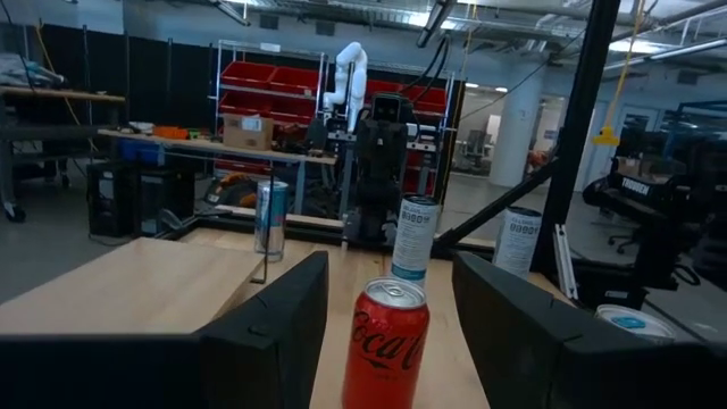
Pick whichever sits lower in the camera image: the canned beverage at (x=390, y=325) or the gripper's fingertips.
The canned beverage at (x=390, y=325).
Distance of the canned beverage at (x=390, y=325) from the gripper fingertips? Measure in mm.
~184 millimetres.
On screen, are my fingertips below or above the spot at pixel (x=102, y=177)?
Below.
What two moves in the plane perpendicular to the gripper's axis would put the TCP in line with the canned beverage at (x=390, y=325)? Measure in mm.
Right by 8 millimetres, down by 124 millimetres.
